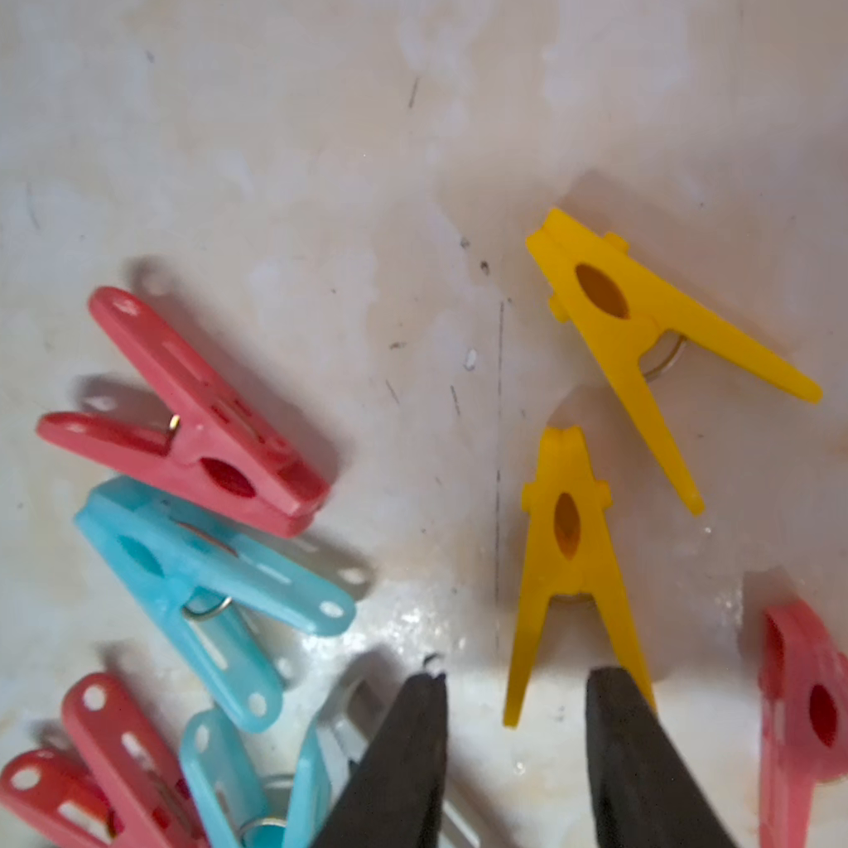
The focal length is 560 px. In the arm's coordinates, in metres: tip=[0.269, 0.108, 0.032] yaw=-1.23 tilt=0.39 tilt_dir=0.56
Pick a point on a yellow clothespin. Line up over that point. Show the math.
Yellow clothespin: at (566, 566)
Where the gripper would land: (539, 661)
Error right in the image ≈ 0.005 m
Error up in the image ≈ 0.021 m
Image right, in the arm's axes = (cos(yaw), sin(yaw)) = (cos(-1.23), sin(-1.23)) = (0.334, -0.942)
Image up, in the arm's axes = (-sin(yaw), cos(yaw)) = (0.942, 0.334)
Move = error right * image right + error up * image up = 0.005 * (0.334, -0.942) + 0.021 * (0.942, 0.334) = (0.021, 0.002) m
Goal = tip + move = (0.269, 0.108) + (0.021, 0.002) = (0.290, 0.110) m
Length of the move = sqrt(0.021^2 + 0.002^2) = 0.021 m
Lined up already (within 0.02 m)? 0.021 >= 0.02, so no
